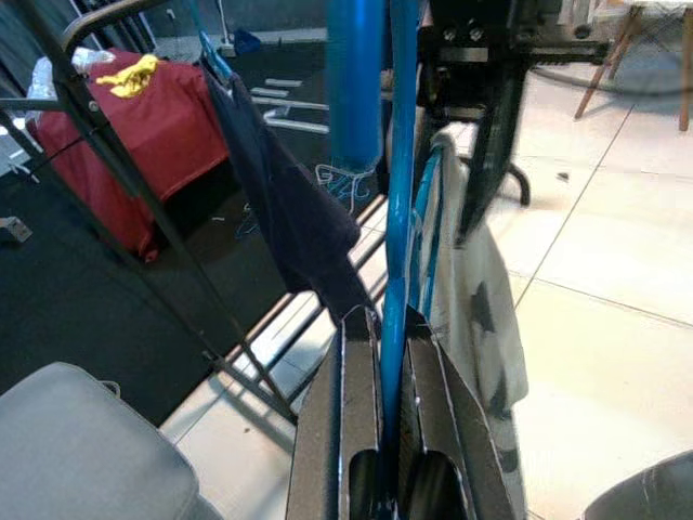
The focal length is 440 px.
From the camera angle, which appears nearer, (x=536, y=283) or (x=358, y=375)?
(x=358, y=375)

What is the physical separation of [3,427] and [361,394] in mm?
1006

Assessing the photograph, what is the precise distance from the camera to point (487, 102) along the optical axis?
188mm

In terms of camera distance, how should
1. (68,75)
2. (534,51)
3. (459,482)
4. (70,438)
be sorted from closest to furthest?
1. (459,482)
2. (534,51)
3. (68,75)
4. (70,438)

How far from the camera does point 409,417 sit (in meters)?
0.071

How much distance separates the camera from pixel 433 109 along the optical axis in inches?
7.84

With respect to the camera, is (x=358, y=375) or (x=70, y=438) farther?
(x=70, y=438)

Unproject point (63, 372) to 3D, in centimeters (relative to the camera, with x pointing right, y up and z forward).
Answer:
(-57.0, -23.1, 87.2)

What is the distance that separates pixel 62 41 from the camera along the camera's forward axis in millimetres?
505

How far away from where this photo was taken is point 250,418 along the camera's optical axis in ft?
3.245

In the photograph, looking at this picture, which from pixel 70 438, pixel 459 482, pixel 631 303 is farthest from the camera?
pixel 631 303

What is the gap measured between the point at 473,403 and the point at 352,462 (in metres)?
0.023

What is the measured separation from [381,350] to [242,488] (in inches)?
37.82

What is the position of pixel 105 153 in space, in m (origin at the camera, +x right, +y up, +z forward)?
(-0.313, 0.133, 0.563)

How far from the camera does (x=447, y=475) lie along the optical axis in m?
0.063

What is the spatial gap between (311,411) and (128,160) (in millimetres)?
603

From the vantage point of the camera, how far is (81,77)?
20.88 inches

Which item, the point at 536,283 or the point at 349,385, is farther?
the point at 536,283

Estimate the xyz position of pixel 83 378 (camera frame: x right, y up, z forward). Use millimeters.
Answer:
(-517, -238, 852)

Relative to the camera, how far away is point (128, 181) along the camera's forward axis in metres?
0.584

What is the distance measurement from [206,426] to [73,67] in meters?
0.776

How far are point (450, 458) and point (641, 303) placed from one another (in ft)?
4.126

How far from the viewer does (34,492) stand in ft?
2.261
